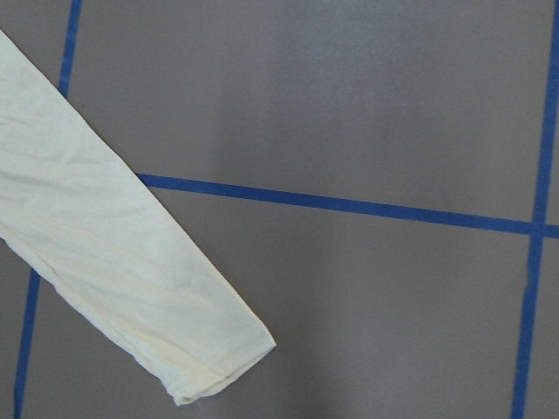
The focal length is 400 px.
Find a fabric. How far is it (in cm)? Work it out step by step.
Position in the image: (80, 217)
Opposite edges: (42, 276), (142, 184)
Size in pixels = sqrt((142 - 42)^2 + (276 - 184)^2) = 136 px
True size ≈ 11.7 cm
Distance from the camera = focal length * true size / size in pixels = 400 * 11.7 / 136 = 34.4 cm
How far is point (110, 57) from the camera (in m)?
0.346
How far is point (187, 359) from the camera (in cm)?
32.5
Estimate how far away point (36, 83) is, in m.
0.351
